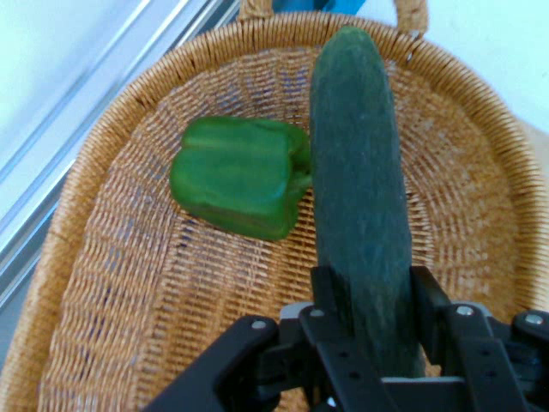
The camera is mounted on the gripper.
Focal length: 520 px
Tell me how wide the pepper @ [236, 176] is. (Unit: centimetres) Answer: Just about 8.4 cm.
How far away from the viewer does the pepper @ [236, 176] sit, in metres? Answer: 0.297 m.
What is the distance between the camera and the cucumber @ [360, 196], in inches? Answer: It's about 6.9 in away.
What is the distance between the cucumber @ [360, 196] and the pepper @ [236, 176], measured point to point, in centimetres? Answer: Roughly 13.4 cm in a straight line.
